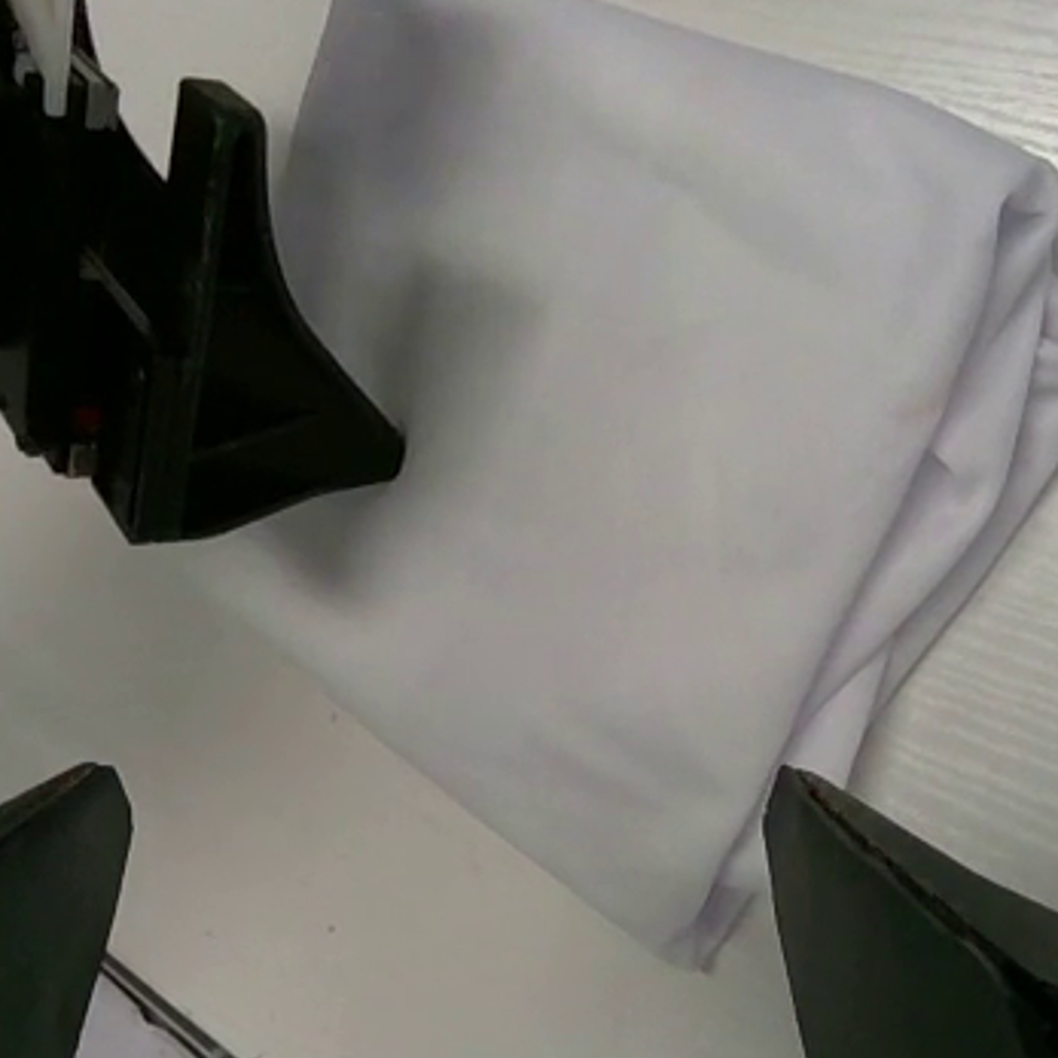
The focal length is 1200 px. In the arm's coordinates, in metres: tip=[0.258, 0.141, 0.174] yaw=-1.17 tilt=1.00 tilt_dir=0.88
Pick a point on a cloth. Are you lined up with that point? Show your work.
Cloth: at (714, 324)
Spot straight below the gripper: (858, 710)
Error right in the image ≈ -0.031 m
Error up in the image ≈ 0.089 m
Image right, in the arm's axes = (cos(yaw), sin(yaw)) = (cos(-1.17), sin(-1.17)) = (0.390, -0.921)
Image up, in the arm's axes = (-sin(yaw), cos(yaw)) = (0.921, 0.390)
Move = error right × image right + error up × image up = -0.031 × (0.390, -0.921) + 0.089 × (0.921, 0.390) = (0.070, 0.063) m
Target = tip + move = (0.258, 0.141) + (0.070, 0.063) = (0.328, 0.204) m
Distance to move = √(0.070² + 0.063²) = 0.094 m
Lined up (within 0.02 m)? 0.094 ≥ 0.02, so no
